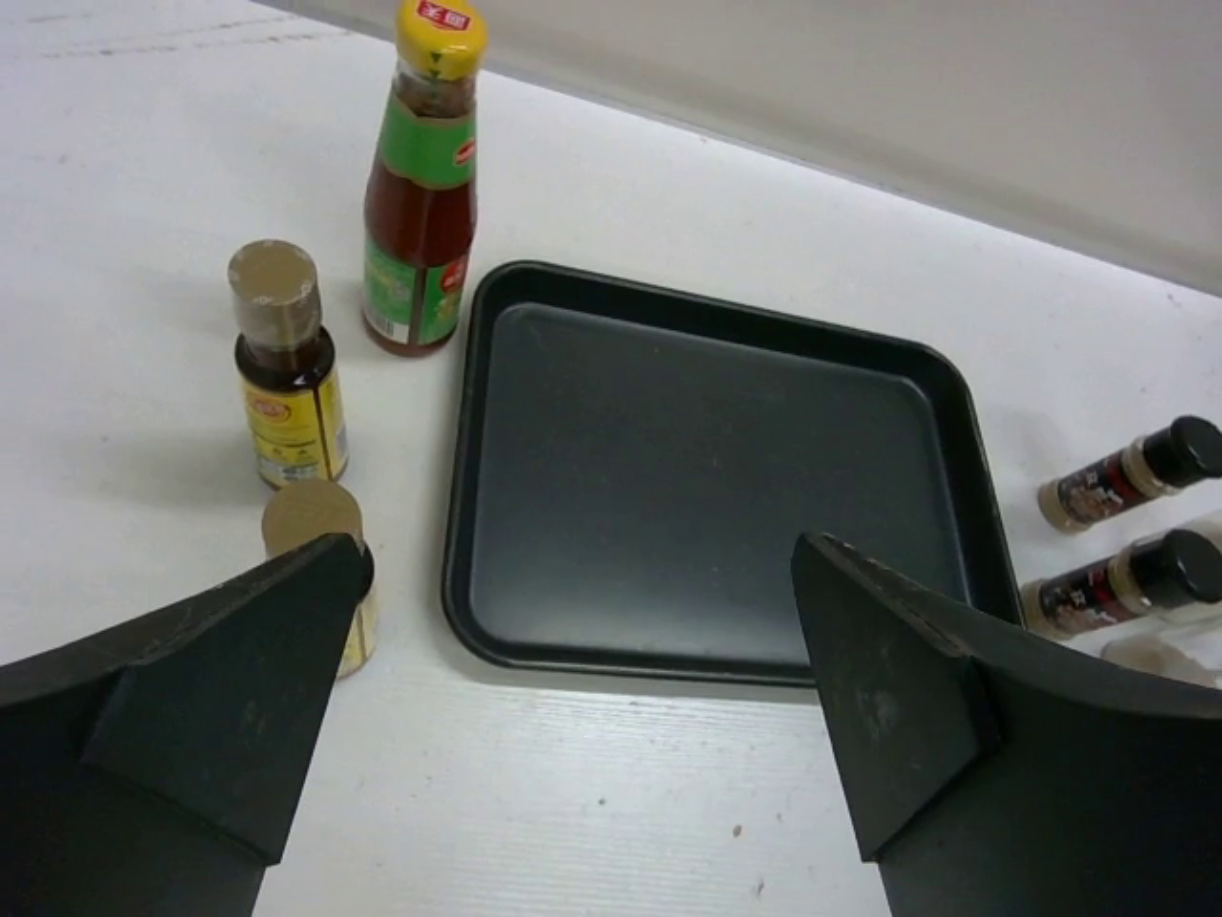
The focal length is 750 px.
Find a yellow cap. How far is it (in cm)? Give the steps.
Pixel: (440, 37)
Edges: (398, 40), (485, 40)
Size in pixels = 485 - 398 = 87 px
Physical size ≈ 3.2 cm
Distance from the camera = focal length · physical size / size in pixels = 750 · 3.2 / 87 = 27.6 cm
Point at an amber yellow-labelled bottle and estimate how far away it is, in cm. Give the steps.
Pixel: (287, 348)
Edges: (238, 368), (335, 354)
Size in pixels = √((335 - 238)² + (368 - 354)²) = 98 px
Physical size ≈ 3.6 cm
Distance from the camera = focal length · physical size / size in pixels = 750 · 3.6 / 98 = 27.6 cm
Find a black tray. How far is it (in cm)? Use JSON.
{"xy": [655, 438], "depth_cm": 44.7}
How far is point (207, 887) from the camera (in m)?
0.095
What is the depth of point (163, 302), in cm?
39.3
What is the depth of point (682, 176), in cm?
55.2
